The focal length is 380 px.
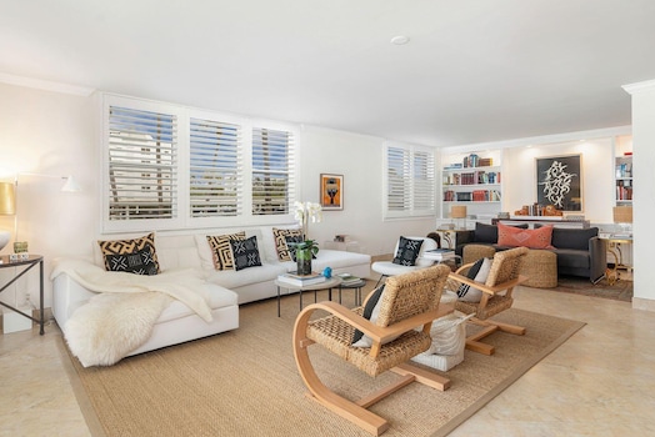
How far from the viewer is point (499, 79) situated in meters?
4.10

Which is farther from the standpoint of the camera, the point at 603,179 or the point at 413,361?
the point at 603,179

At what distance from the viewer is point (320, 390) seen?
2503mm

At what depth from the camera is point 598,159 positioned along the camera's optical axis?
729cm

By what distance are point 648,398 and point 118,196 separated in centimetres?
519

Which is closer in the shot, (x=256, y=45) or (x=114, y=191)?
(x=256, y=45)

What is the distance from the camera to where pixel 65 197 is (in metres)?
4.21

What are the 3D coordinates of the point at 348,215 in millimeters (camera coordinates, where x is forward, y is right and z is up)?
(7156, 377, 67)

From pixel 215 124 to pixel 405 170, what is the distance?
448cm

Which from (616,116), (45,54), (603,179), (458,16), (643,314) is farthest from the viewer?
(603,179)

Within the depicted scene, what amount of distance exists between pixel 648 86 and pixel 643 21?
1.98m

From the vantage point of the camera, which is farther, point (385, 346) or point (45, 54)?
point (45, 54)

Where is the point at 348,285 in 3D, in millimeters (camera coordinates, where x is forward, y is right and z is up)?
(4078, 213, -699)

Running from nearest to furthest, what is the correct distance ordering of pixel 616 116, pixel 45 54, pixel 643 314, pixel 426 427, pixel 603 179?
1. pixel 426 427
2. pixel 45 54
3. pixel 643 314
4. pixel 616 116
5. pixel 603 179

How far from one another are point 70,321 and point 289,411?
6.09ft

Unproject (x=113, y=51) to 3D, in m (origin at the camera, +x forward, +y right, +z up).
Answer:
(3.24, -1.86, 1.45)

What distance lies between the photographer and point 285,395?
8.45ft

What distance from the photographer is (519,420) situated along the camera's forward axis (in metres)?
2.32

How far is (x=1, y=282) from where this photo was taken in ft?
12.8

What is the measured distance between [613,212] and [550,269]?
2097 millimetres

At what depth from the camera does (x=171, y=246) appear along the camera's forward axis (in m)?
4.78

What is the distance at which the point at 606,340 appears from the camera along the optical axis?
3.60m

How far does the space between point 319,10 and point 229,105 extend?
2809 millimetres
